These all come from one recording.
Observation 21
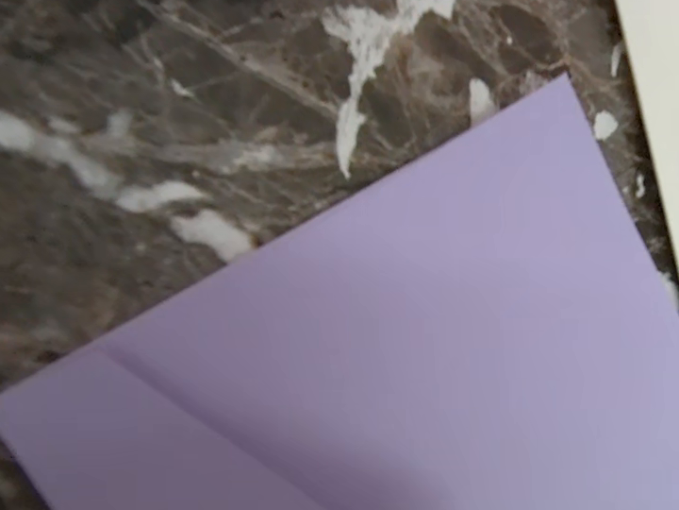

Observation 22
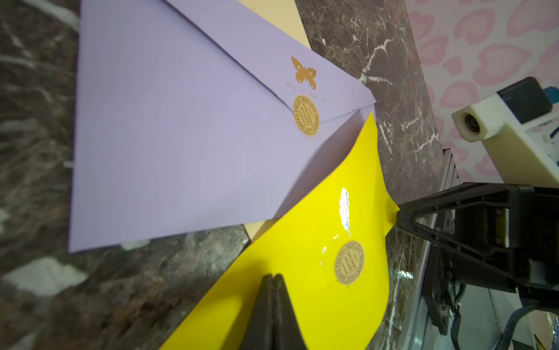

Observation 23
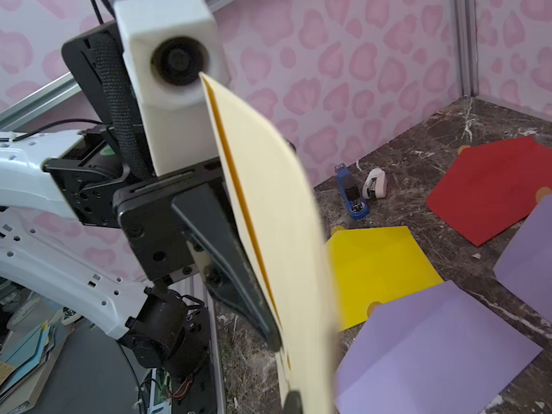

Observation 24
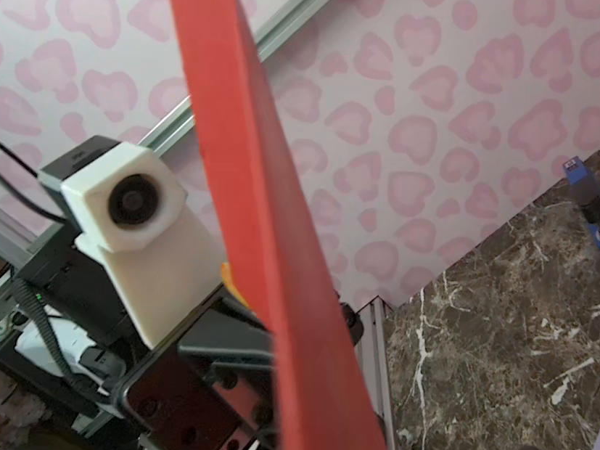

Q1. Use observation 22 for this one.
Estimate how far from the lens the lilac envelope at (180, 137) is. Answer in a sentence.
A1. The depth at the lilac envelope at (180, 137) is 7.9 centimeters.

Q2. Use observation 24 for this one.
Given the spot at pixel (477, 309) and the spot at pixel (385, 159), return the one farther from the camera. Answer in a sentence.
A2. Comparing the spot at pixel (385, 159) and the spot at pixel (477, 309), the more distant object is the spot at pixel (385, 159).

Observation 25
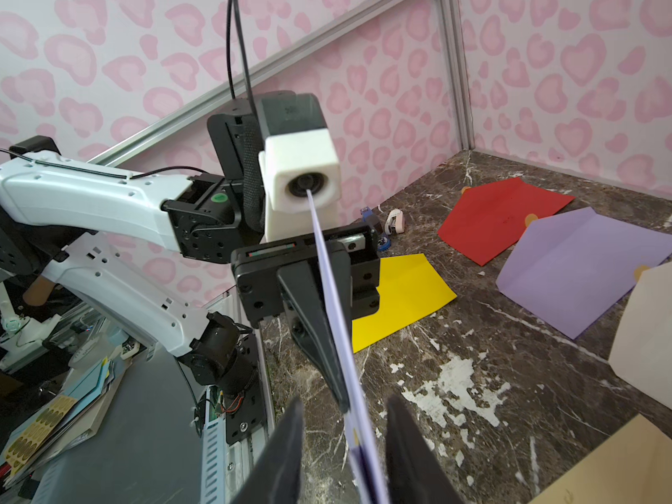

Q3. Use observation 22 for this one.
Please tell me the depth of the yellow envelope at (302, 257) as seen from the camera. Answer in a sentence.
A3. The depth of the yellow envelope at (302, 257) is 10.8 centimeters.

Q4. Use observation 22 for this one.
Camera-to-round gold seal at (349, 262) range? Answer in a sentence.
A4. Looking through the camera, the round gold seal at (349, 262) is about 12.7 centimeters away.

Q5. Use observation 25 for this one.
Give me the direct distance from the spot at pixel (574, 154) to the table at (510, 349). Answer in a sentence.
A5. The distance of the spot at pixel (574, 154) from the table at (510, 349) is about 44.8 centimeters.

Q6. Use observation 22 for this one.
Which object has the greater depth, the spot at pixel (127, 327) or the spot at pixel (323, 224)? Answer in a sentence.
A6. Of the spot at pixel (127, 327) and the spot at pixel (323, 224), the one sitting further away is the spot at pixel (323, 224).

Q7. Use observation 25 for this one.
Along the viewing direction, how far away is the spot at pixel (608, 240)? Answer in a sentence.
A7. As far as I can tell, the spot at pixel (608, 240) is 42.8 centimeters from the camera.

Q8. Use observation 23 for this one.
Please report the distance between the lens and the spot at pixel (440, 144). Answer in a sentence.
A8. From where the picture was taken, the spot at pixel (440, 144) is about 65.0 centimeters away.

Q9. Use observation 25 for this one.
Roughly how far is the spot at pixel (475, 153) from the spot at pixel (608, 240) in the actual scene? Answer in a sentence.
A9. The actual distance between the spot at pixel (475, 153) and the spot at pixel (608, 240) is close to 41.1 centimeters.

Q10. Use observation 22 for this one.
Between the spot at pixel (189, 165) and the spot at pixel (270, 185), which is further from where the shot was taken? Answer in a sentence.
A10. Ranking the spot at pixel (270, 185) and the spot at pixel (189, 165) by depth, the farther comes out as the spot at pixel (270, 185).

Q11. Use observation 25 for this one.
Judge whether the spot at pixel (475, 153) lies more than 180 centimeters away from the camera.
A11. No

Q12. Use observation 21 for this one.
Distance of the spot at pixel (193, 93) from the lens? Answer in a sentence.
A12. Measured from the camera, the spot at pixel (193, 93) is 11.5 centimeters away.

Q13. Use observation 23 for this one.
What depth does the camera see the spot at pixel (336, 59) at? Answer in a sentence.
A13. The distance from the camera to the spot at pixel (336, 59) is 68.5 centimeters.

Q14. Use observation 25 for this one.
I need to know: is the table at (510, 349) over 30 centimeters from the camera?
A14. Yes

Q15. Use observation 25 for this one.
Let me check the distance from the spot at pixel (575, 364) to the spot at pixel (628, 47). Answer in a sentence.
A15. The spot at pixel (575, 364) and the spot at pixel (628, 47) are 45.7 centimeters apart.

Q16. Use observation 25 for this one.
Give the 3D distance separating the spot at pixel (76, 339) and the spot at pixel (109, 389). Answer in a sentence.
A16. The vector from the spot at pixel (76, 339) to the spot at pixel (109, 389) has a length of 52.1 centimeters.

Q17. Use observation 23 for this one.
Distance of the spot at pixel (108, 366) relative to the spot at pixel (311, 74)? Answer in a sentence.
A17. In the real scene, the spot at pixel (311, 74) and the spot at pixel (108, 366) are separated by 67.8 centimeters, point to point.

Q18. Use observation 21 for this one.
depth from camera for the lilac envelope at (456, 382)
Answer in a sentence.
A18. The lilac envelope at (456, 382) has a depth from the camera of 11.4 centimeters.

